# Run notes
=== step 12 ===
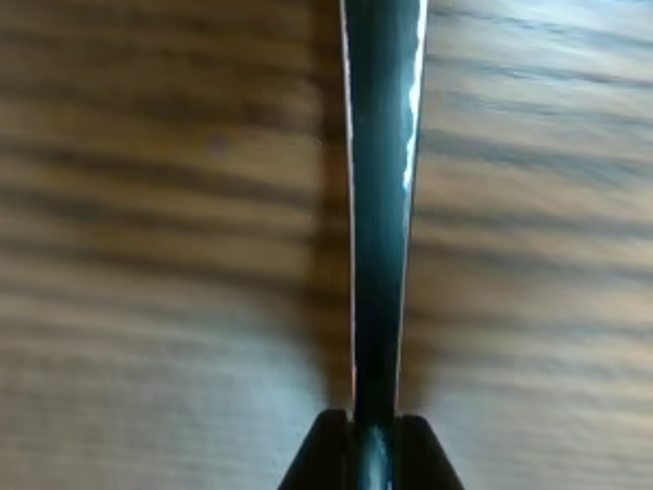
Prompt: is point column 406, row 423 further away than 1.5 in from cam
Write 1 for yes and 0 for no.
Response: 1

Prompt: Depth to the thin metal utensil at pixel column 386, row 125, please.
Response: 3.1 in

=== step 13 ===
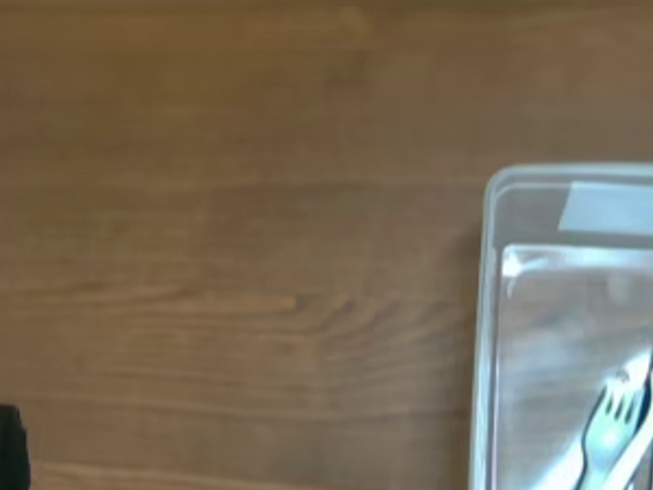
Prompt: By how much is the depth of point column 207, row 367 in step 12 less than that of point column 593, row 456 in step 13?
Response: 12.5 in

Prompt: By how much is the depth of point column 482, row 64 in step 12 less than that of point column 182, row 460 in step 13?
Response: 15.5 in

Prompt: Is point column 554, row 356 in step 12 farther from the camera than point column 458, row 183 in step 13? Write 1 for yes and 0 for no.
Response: 0

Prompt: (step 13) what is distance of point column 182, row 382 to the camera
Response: 19.3 in

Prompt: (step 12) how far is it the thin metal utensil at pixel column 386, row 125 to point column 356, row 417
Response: 1.6 in

